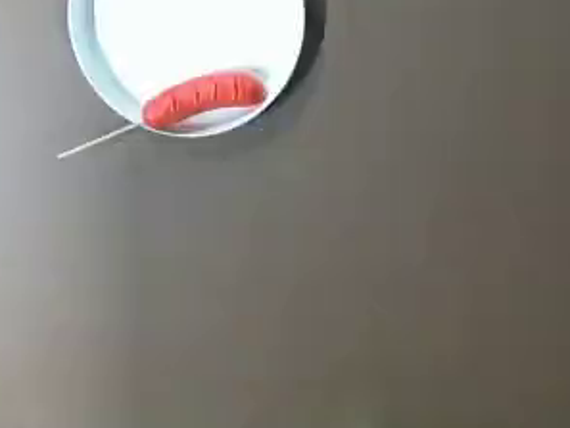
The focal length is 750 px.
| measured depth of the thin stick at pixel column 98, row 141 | 0.619 meters |
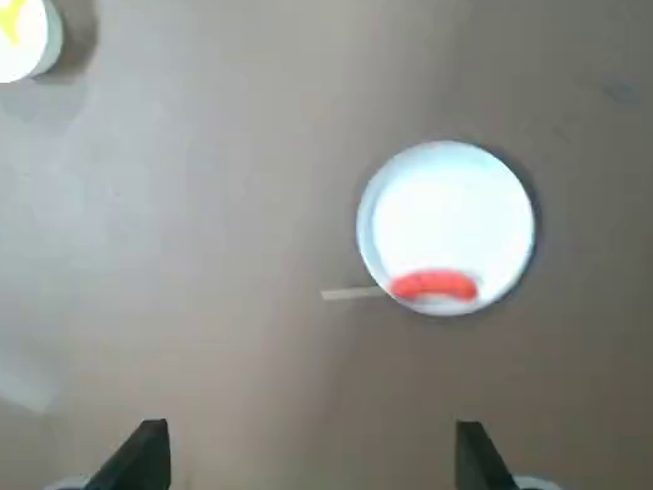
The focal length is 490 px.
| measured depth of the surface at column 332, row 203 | 0.545 meters |
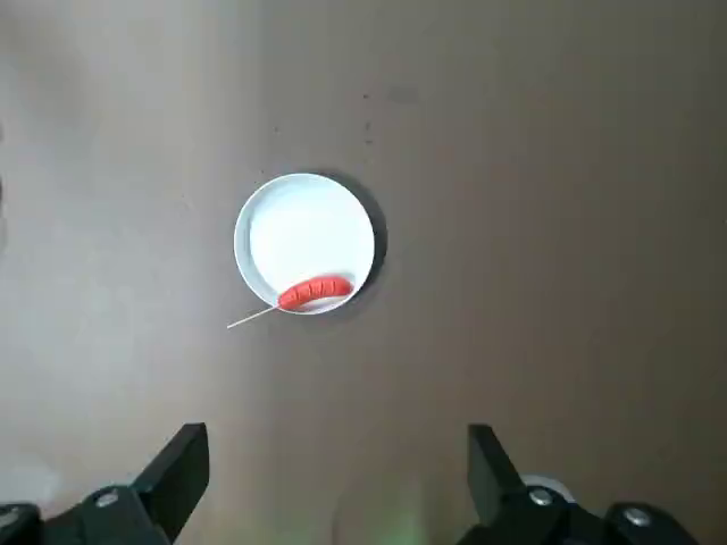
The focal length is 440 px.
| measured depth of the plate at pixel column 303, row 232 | 0.588 meters |
